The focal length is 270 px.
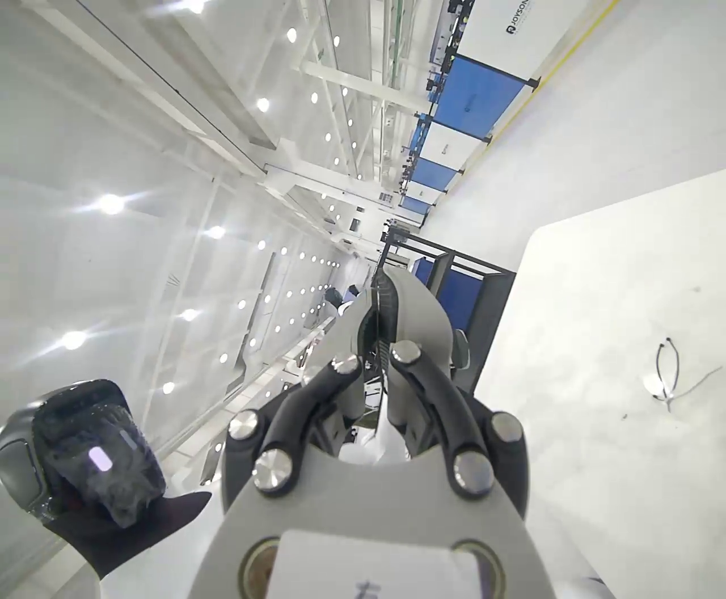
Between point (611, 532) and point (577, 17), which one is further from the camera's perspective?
point (577, 17)

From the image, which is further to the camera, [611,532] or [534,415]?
[534,415]

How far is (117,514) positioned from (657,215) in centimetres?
95.4

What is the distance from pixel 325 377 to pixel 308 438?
0.018 metres

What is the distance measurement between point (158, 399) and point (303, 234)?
4.340 meters

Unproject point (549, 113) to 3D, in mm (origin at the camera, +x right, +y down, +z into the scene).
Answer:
(1766, -1799, 2712)

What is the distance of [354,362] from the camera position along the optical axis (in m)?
0.086

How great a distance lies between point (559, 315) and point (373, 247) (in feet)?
18.417

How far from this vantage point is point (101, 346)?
301.9 cm

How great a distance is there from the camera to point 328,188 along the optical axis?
5109 mm

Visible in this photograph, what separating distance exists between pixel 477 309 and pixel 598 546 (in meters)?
1.517

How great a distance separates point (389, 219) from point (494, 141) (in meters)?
2.473

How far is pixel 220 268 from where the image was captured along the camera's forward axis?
4.567 m

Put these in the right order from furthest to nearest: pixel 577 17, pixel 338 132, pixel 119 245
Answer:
1. pixel 338 132
2. pixel 119 245
3. pixel 577 17

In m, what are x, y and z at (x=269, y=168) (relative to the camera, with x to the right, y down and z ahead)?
(-1.883, -2.149, 4.711)

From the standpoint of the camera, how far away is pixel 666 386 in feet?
1.157

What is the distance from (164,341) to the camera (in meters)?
3.866

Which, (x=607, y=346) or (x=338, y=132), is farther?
(x=338, y=132)

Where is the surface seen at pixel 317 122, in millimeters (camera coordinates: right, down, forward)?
(-1205, -3469, 5516)

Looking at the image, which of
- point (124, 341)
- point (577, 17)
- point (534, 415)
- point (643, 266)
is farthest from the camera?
point (124, 341)

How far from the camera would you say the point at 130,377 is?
3.496 m

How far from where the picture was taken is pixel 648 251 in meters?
0.451

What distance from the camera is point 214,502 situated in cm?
38.6
